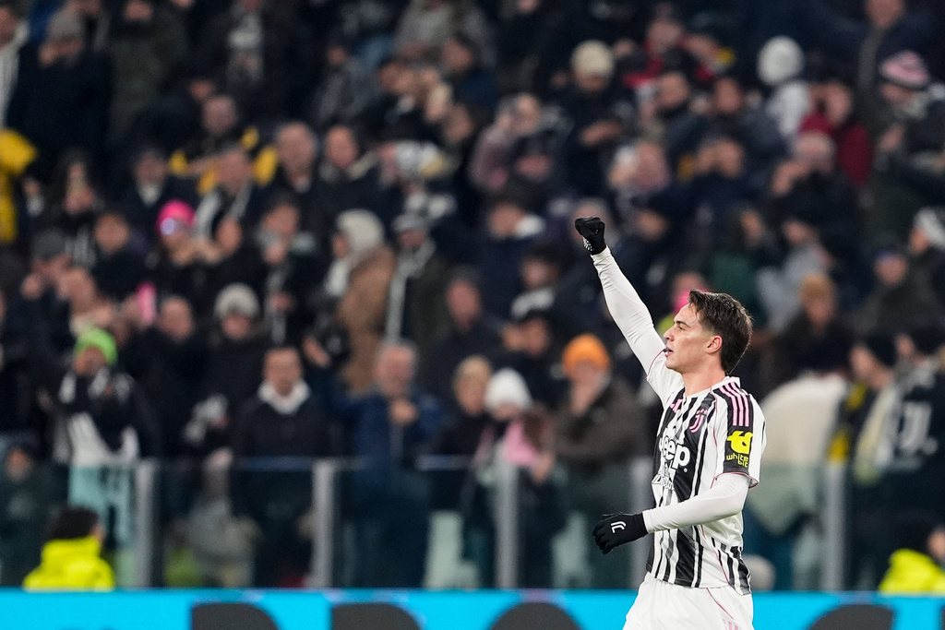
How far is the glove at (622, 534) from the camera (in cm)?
3130.0
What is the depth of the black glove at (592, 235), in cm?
3140.0
